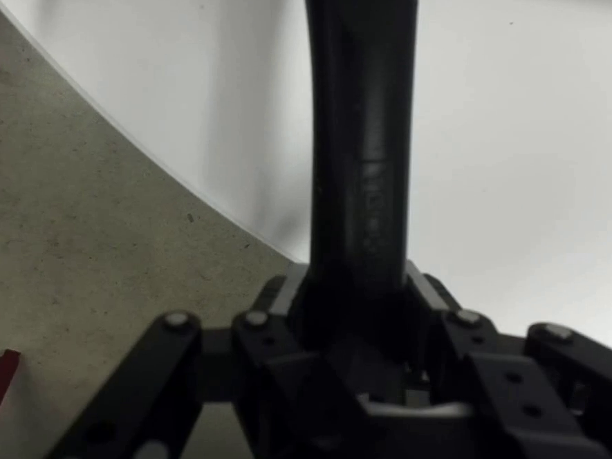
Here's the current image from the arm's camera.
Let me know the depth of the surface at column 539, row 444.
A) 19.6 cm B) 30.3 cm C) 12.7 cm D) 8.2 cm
D
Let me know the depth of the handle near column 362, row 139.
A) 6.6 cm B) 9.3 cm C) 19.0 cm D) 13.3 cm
D
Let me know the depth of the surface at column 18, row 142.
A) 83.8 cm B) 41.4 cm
A
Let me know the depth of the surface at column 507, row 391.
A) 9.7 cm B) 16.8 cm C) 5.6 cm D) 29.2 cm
A
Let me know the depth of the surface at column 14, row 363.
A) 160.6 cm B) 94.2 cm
B
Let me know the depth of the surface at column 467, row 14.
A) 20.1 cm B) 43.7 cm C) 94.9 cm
A
